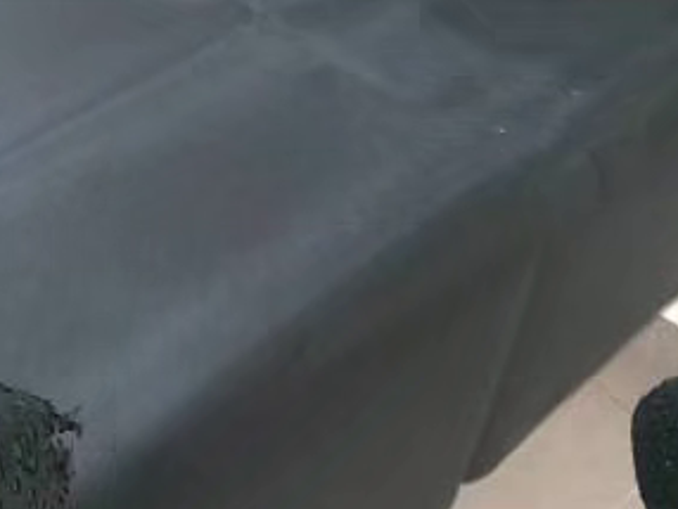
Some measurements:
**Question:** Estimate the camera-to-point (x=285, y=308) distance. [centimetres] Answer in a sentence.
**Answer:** Its depth is about 18.3 cm.

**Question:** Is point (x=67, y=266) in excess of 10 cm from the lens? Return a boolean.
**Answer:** true

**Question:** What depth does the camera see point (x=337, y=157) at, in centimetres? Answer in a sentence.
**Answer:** That's 21.1 cm.

